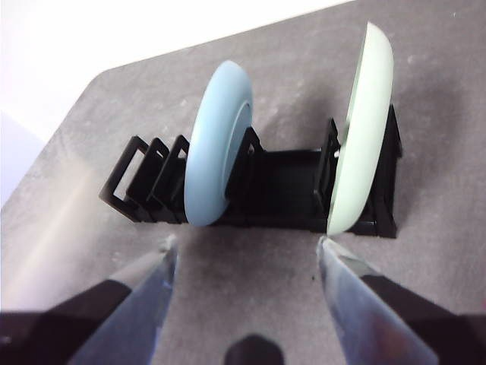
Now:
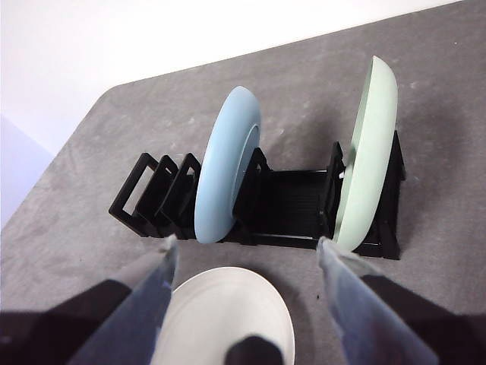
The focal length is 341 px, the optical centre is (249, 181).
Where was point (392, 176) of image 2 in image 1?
[387, 151]
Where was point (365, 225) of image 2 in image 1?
[360, 202]
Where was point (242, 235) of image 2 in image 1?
[236, 217]
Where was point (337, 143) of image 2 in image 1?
[331, 119]
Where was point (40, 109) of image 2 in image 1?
[30, 96]
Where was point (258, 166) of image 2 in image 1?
[251, 147]
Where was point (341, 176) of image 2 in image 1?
[336, 154]
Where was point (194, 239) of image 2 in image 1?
[187, 222]
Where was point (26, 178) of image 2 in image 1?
[19, 167]
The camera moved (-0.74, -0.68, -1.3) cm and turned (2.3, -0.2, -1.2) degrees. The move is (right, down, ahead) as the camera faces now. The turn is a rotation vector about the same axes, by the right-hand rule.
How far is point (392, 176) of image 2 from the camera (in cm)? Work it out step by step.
In image 1: (387, 151)
Lens distortion: small
With the camera's turn undone = (387, 151) rotated by (-2.3, 0.2, 1.2) degrees = (388, 168)
Disparity in y = 168 − 176 = -8 px, too small to triangulate
Depth ≈ 34.2 cm
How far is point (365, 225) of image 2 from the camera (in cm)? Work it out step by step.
In image 1: (360, 202)
Lens distortion: small
With the camera's turn undone = (360, 202) rotated by (-2.3, 0.2, 1.2) degrees = (361, 218)
Disparity in y = 218 − 225 = -7 px, too small to triangulate
Depth ≈ 28.7 cm
